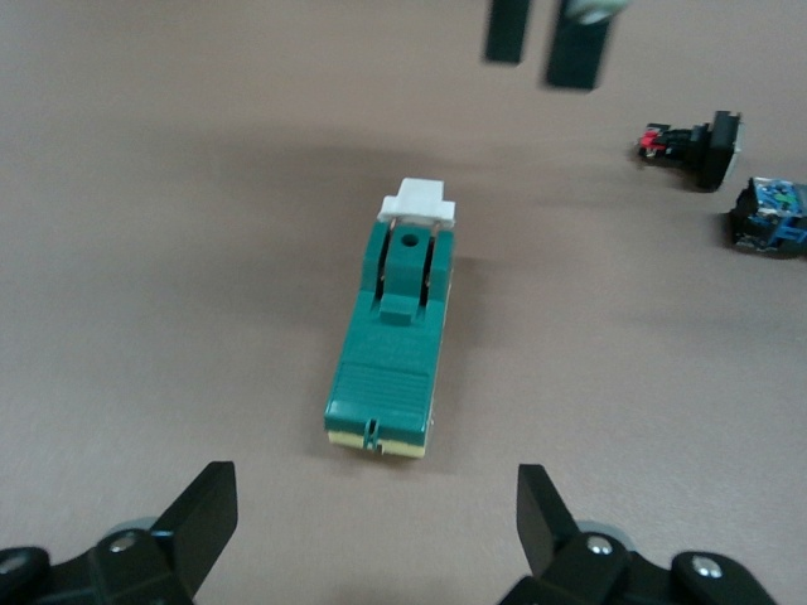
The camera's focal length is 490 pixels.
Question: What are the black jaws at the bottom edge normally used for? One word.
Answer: Gripping

Question: How wide must the gripper open to fit around the load switch at (392,339)? In inches, please. Reply in plain English.
Answer: I'd say 1.7 inches.

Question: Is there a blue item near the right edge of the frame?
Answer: Yes, there is one.

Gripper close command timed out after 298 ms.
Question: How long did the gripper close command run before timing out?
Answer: It timed out after 298 ms.

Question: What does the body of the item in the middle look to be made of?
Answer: Molded plastic

